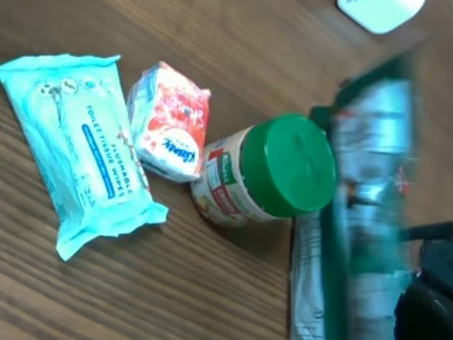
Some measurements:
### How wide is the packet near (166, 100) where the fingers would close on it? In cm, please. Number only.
5.5

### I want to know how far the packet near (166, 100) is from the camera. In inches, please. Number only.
12.5

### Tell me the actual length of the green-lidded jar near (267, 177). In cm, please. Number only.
10.1

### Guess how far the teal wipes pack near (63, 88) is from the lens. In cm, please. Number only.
28.4

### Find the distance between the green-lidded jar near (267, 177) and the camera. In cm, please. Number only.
28.3

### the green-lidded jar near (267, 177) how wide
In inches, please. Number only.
2.4

